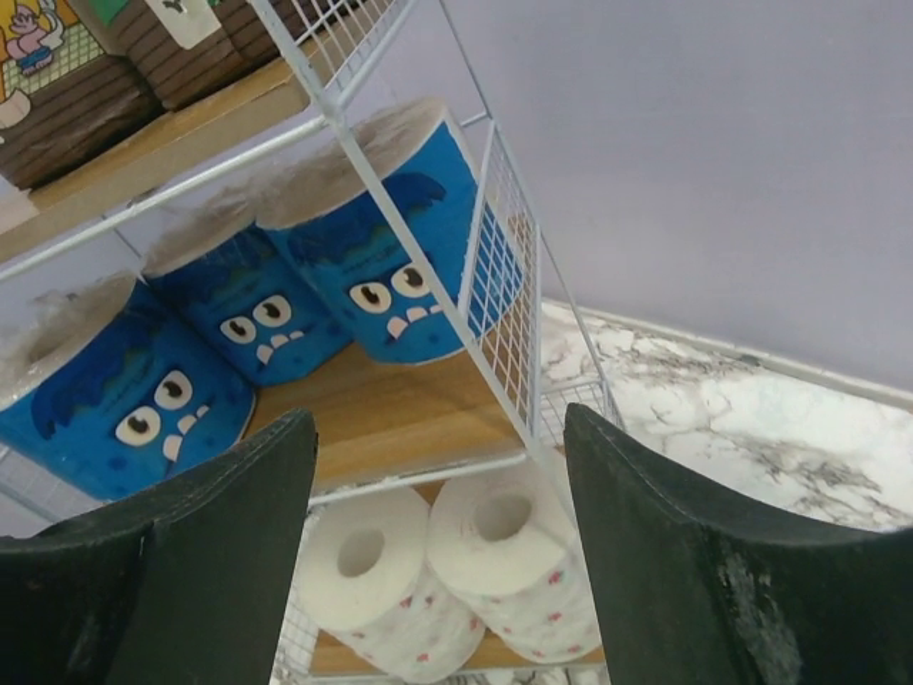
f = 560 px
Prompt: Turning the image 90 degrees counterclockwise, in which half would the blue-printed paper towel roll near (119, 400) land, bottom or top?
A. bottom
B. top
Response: A

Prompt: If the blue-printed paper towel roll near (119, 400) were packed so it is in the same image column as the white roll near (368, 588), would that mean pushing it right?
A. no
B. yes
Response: B

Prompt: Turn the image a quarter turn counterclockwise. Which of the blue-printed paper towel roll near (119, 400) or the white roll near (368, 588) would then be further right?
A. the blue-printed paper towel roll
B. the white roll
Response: B

